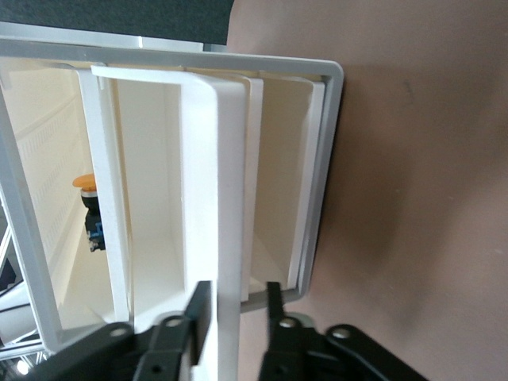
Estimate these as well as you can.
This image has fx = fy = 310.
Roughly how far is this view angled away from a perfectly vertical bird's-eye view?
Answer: Roughly 70°
